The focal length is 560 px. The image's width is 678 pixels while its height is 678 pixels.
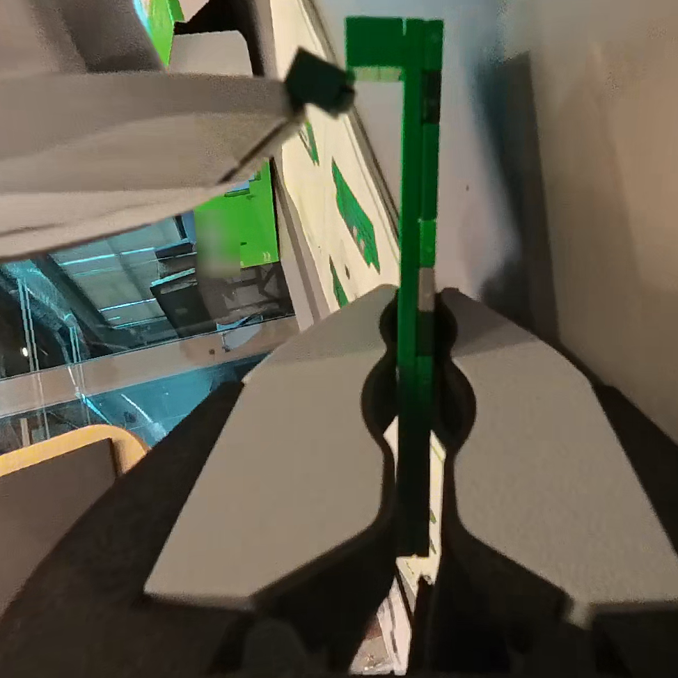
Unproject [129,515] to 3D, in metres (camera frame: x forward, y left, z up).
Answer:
(0.077, 0.026, -0.023)

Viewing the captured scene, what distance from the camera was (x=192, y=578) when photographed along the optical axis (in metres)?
0.068

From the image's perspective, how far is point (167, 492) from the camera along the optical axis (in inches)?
3.14

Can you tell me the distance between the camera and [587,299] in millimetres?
93

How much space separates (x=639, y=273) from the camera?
0.257 ft

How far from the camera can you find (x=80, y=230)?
5.33 inches

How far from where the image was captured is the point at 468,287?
14.3cm

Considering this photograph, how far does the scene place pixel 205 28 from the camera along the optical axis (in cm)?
48.3

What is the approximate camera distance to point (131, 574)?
0.070 meters

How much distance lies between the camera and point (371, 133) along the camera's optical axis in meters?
0.196
